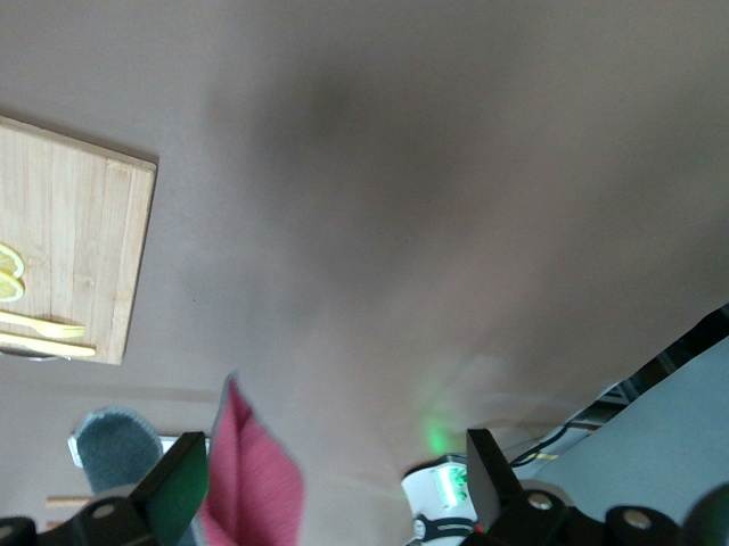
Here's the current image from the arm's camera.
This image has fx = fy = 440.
The left/right displacement of the wooden cutting board at (74, 196) relative to the tool tip is 277 millimetres to the left.
To be level with the wooden cutting board at (74, 196), the gripper must still advance 286 millimetres.
In the gripper's camera frame, the direction toward the wooden cutting board at (74, 196) is up.
